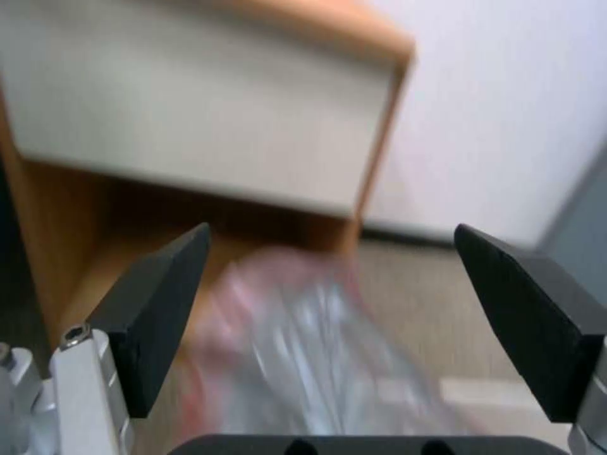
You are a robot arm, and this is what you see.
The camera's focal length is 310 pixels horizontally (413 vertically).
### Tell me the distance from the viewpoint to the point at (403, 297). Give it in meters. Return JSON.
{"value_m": 0.757}

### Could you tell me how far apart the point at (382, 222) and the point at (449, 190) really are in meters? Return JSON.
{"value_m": 0.192}

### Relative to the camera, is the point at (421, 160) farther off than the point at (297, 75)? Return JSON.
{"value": true}

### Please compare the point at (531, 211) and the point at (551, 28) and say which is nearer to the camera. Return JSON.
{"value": "point at (551, 28)"}

